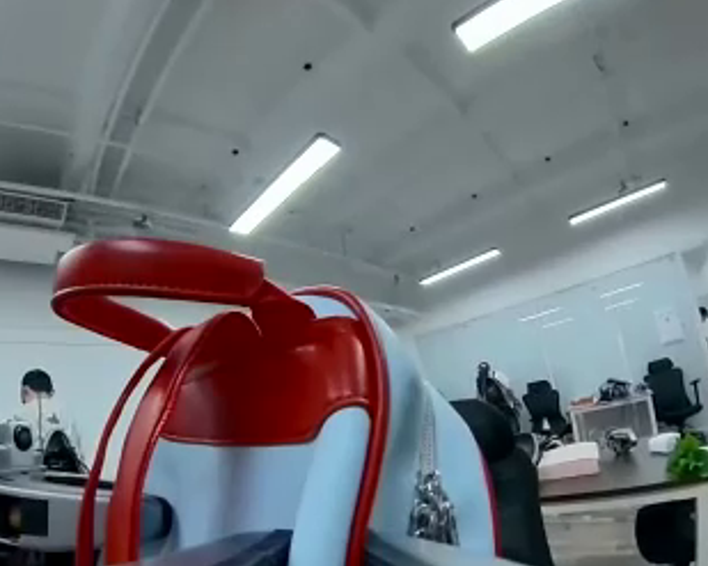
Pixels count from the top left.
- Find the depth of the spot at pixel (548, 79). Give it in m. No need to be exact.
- 3.09 m
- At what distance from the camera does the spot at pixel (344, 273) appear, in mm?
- 5371 mm
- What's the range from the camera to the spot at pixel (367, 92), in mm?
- 2995 mm
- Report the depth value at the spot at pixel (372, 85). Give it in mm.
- 2944 mm
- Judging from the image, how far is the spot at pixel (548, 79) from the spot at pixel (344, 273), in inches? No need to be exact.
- 141 in
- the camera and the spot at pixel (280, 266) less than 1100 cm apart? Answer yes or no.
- yes
